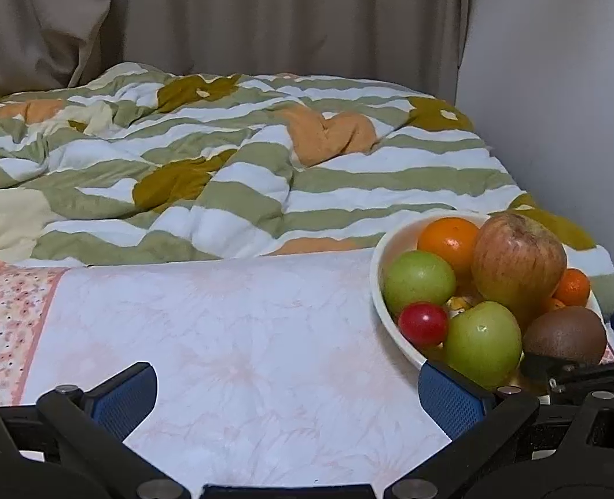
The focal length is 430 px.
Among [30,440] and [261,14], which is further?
[261,14]

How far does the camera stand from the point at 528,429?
8.5 cm

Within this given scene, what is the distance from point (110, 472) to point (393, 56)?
1.534 metres

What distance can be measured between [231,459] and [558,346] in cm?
21.5

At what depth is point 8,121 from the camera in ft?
2.704

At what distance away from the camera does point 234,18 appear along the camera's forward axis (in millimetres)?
1212

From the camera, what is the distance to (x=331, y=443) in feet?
0.802

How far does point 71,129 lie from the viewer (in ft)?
2.676

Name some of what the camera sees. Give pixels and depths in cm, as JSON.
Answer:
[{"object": "rumpled green-striped floral duvet", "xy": [173, 165], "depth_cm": 78.3}]

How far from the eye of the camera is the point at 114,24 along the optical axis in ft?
3.648

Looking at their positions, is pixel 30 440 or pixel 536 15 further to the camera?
pixel 536 15

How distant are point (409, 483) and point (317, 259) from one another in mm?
315

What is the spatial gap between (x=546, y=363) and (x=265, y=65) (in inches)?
52.52

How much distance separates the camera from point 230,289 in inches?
13.19

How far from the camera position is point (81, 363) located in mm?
270

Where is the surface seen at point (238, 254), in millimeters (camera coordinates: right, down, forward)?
(-100, 7, 625)

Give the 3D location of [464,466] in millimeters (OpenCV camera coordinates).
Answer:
(29, 39, 68)

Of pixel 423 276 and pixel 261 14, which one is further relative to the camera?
pixel 261 14
